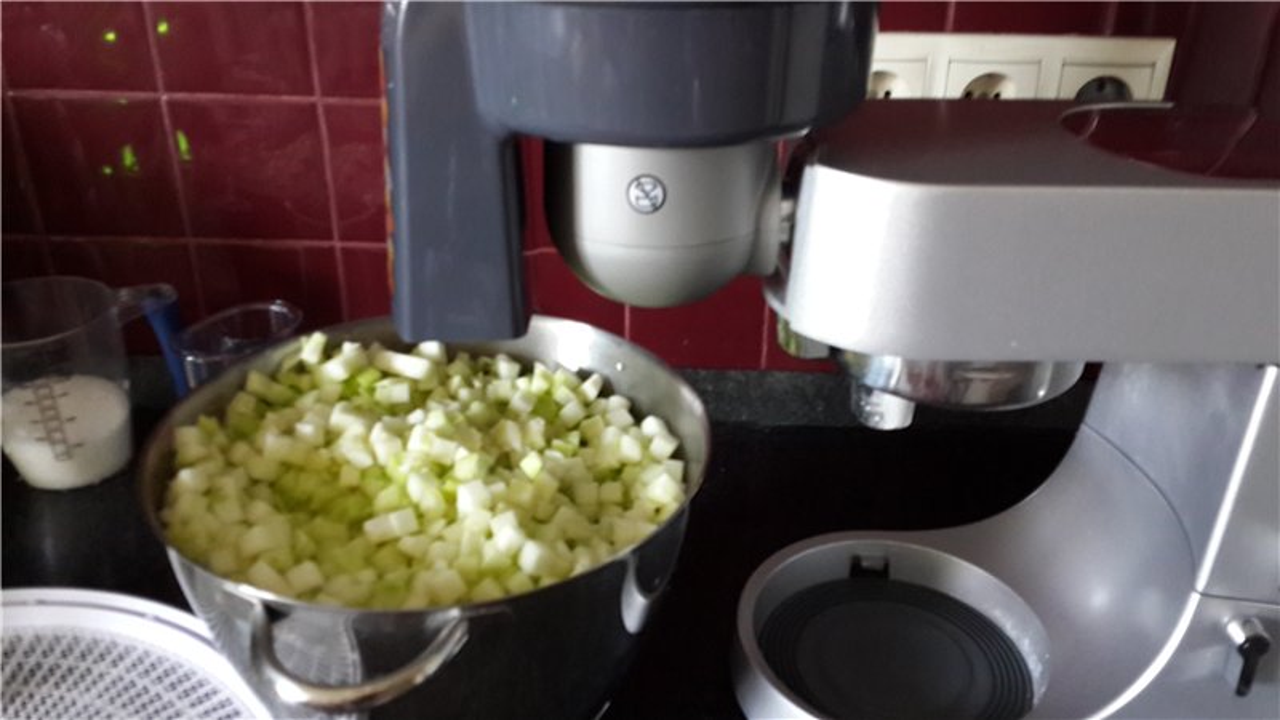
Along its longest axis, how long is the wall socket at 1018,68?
About 175 mm.
